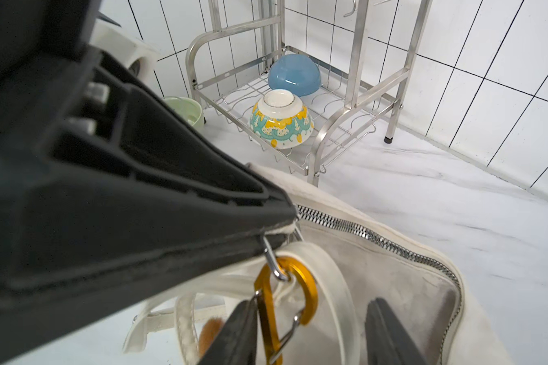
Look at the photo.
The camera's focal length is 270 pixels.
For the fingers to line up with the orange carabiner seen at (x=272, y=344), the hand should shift 1.4 cm to the left.
